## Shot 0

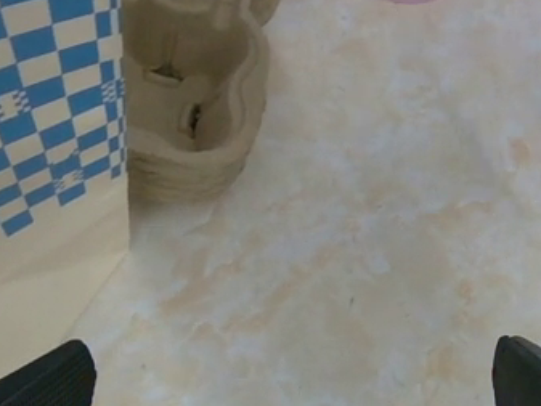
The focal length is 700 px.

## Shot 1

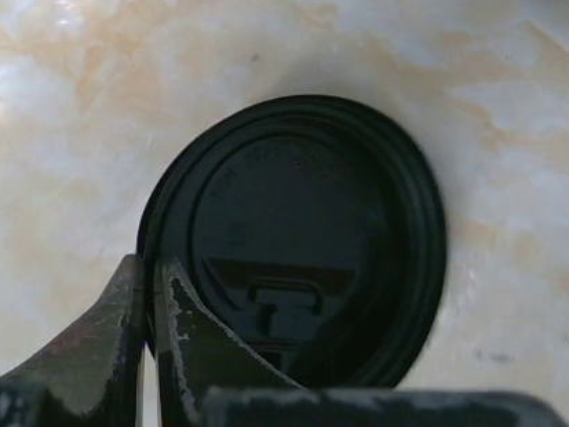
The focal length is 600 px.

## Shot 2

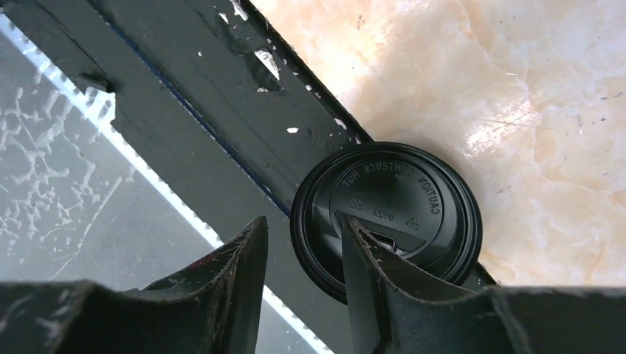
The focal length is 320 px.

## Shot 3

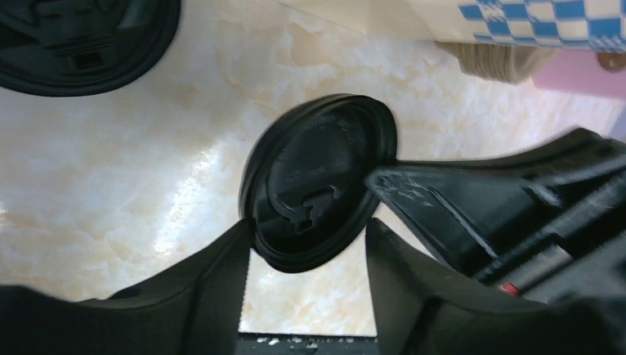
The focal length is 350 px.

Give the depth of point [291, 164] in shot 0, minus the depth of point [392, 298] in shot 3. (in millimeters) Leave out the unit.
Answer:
325
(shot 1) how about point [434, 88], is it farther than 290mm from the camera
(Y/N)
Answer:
N.
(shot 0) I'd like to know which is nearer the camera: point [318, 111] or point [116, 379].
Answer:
point [116, 379]
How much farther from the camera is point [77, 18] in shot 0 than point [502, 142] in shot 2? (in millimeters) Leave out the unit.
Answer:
50
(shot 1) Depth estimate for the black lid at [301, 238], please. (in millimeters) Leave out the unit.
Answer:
176
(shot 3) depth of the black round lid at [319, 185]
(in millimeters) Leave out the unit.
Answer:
172
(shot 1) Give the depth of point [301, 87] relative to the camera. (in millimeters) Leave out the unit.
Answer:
192
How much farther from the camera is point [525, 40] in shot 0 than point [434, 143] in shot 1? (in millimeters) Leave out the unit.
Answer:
312
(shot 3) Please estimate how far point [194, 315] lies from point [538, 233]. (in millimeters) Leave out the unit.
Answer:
167
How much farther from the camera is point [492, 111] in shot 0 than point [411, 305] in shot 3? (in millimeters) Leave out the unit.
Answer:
390
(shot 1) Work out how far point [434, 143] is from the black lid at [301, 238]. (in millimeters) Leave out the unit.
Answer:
53
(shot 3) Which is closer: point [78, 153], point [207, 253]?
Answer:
point [207, 253]
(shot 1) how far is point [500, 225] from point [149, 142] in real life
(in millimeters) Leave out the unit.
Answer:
113
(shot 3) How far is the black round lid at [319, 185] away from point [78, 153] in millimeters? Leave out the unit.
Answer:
140
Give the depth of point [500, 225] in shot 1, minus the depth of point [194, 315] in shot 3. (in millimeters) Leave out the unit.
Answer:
123
